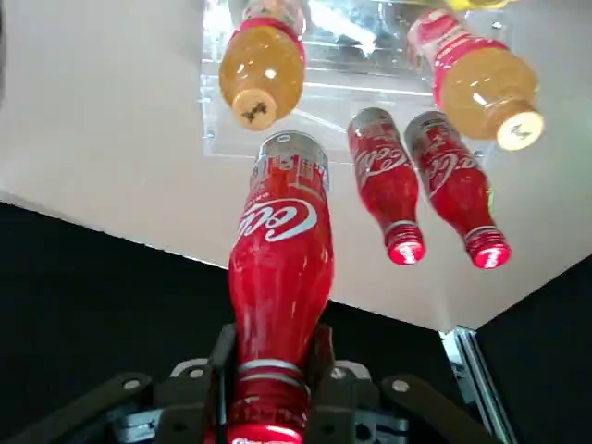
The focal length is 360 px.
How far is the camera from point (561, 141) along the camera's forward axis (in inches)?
22.44

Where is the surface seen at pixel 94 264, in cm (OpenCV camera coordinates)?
(-39.8, 7.2, 69.9)

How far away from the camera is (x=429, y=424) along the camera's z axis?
0.085 meters

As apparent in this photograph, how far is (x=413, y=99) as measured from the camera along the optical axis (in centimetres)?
37.1

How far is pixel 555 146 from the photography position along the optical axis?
57.6 centimetres

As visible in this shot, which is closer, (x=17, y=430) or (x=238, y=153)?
(x=238, y=153)

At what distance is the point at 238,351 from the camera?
0.432 ft

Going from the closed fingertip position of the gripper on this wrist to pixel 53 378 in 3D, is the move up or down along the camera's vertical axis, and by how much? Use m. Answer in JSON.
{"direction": "down", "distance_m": 0.196}

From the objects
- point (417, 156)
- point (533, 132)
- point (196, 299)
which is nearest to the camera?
point (533, 132)

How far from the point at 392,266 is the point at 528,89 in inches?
22.20

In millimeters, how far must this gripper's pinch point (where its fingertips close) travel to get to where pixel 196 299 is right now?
627

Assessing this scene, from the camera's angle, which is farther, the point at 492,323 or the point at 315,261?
the point at 492,323

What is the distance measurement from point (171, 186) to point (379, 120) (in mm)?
420

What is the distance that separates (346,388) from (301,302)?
0.044 metres

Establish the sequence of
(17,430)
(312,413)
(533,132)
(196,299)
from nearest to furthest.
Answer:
(312,413)
(533,132)
(17,430)
(196,299)

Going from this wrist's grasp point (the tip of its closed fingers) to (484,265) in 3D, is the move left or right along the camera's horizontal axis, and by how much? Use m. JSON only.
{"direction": "right", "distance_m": 0.147}

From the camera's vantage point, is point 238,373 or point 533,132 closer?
point 238,373

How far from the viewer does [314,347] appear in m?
0.127

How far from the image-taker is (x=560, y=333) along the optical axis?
0.775 metres

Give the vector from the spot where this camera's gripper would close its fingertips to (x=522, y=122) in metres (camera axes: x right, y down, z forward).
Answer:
(0.157, -0.120, 0.080)

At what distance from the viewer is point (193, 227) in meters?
0.707

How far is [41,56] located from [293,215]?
1.745 ft

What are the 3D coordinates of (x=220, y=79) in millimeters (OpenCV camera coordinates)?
(-57, -109, 264)

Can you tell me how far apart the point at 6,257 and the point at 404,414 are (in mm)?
783

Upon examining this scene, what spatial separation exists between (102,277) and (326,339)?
684 millimetres

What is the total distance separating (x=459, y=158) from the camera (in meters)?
0.312

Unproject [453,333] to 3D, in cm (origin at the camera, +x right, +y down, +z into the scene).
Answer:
(42.3, 28.8, 96.8)
